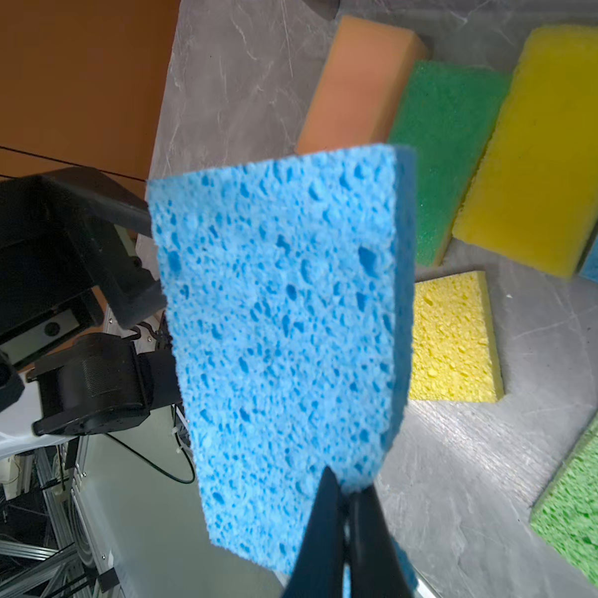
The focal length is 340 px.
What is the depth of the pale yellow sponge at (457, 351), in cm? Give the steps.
Actual size: about 7.6 cm
Edges: (456, 400), (459, 274)
Size in pixels = sqrt((459 - 456)^2 + (400 - 274)^2) = 126 px
Distance = focal length * actual size / size in pixels = 340 * 7.6 / 126 = 20.5 cm
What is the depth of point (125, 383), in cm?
33.4
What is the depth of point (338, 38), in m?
0.257
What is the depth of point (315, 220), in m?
0.072
